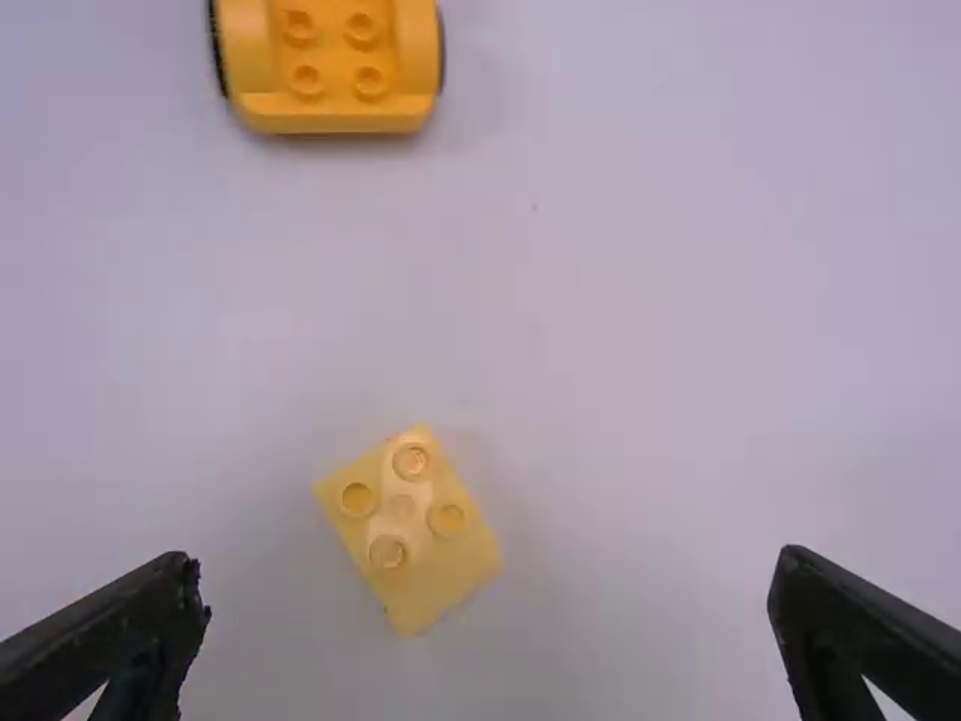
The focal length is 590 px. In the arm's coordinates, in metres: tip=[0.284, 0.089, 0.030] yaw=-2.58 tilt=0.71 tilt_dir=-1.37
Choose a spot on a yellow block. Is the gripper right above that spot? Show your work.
Yellow block: at (409, 526)
Where the gripper would land: (427, 553)
Error right in the image ≈ -0.004 m
Error up in the image ≈ 0.006 m
Image right, in the arm's axes = (cos(yaw), sin(yaw)) = (cos(-2.58), sin(-2.58)) = (-0.846, -0.533)
Image up, in the arm's axes = (-sin(yaw), cos(yaw)) = (0.533, -0.846)
Move = error right * image right + error up * image up = -0.004 * (-0.846, -0.533) + 0.006 * (0.533, -0.846) = (0.007, -0.003) m
New position = tip + move = (0.284, 0.089) + (0.007, -0.003) = (0.291, 0.086) m
Distance to move = sqrt(0.007^2 + (-0.003)^2) = 0.008 m
Lined up (within 0.02 m)? 0.008 < 0.02, so yes
